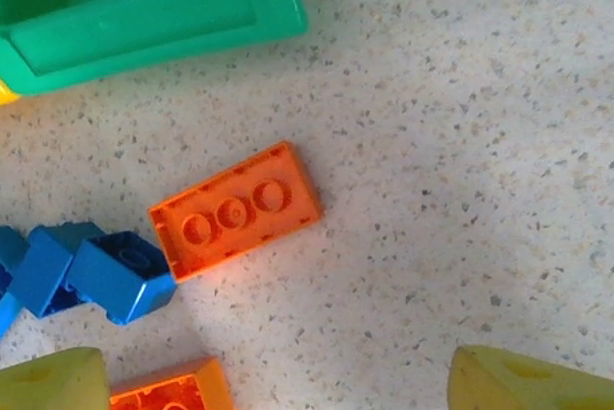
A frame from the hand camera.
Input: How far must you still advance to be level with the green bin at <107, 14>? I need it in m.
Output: 0.116 m
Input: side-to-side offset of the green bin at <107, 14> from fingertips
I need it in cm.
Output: left 5.7 cm
